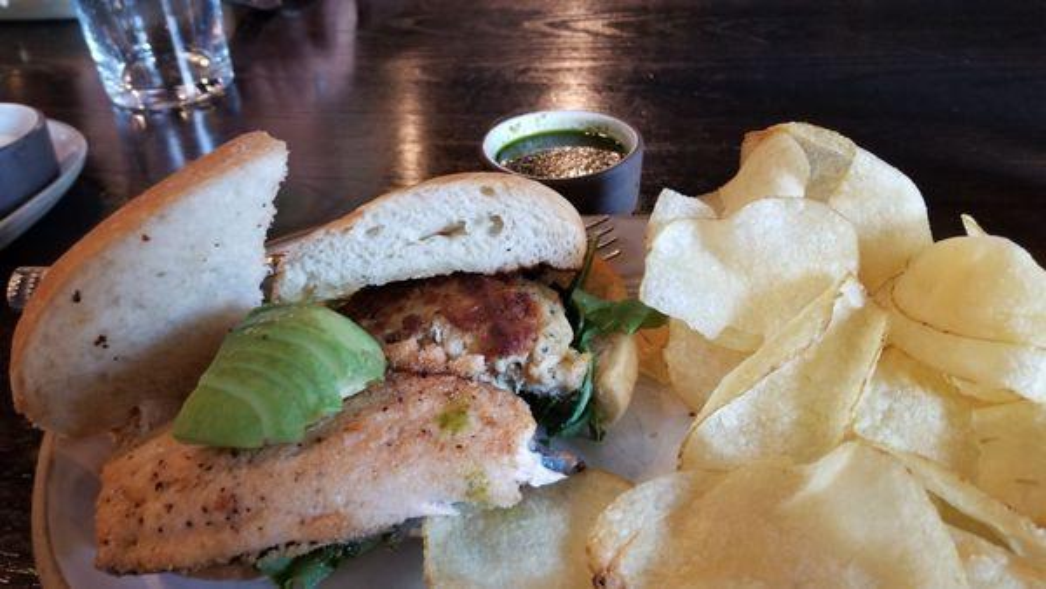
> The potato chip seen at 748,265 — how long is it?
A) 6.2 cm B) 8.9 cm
A
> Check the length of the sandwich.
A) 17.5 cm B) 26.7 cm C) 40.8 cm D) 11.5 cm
A
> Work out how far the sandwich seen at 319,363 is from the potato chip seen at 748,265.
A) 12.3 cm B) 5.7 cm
A
